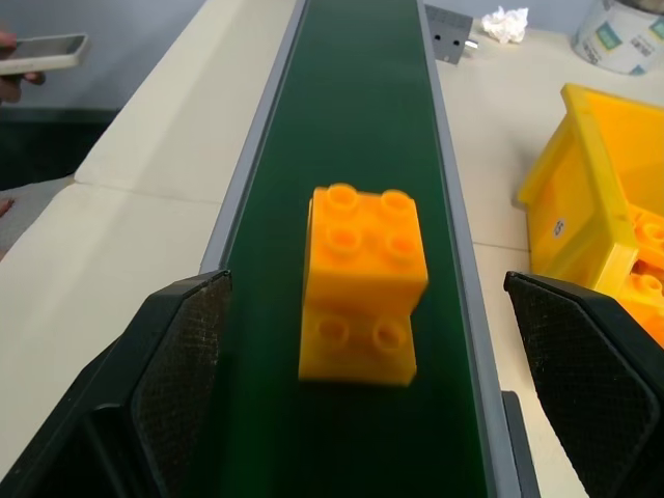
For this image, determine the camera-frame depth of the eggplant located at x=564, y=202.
I don't see the eggplant anywhere in the frame.
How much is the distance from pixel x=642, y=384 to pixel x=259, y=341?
86mm
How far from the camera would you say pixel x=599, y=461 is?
66mm
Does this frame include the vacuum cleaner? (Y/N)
N
